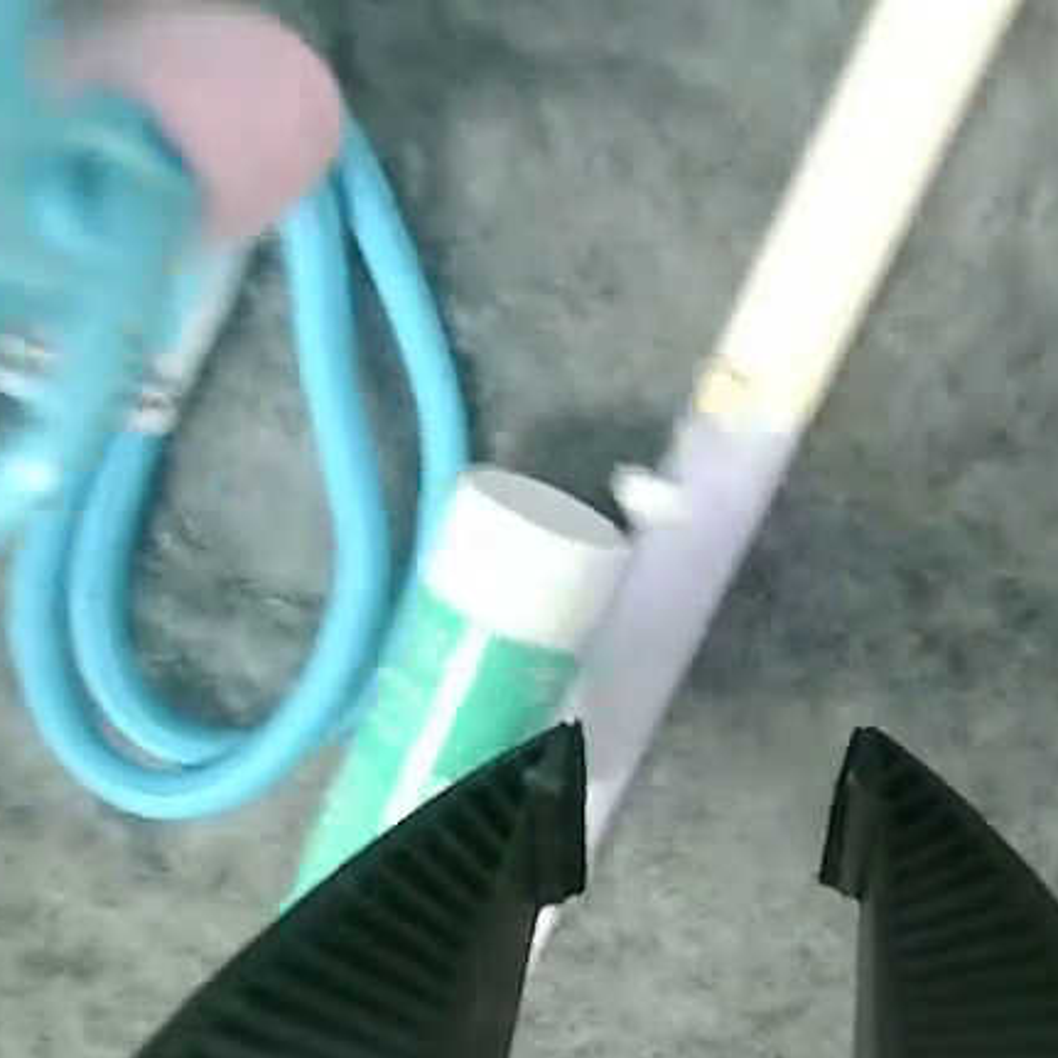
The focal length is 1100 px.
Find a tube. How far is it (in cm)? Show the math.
Position in the image: (443, 678)
Opposite edges: (378, 676), (525, 738)
Span in pixels = √((525 − 378)² + (738 − 676)²) = 160 px
Real span ≈ 1.9 cm
Depth = focal length × real span / span in pixels = 1100 × 1.9 / 160 = 13.1 cm
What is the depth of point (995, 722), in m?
0.139
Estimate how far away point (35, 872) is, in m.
0.149
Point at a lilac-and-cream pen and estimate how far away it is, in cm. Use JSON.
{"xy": [688, 553], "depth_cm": 13.4}
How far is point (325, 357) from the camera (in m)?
0.127
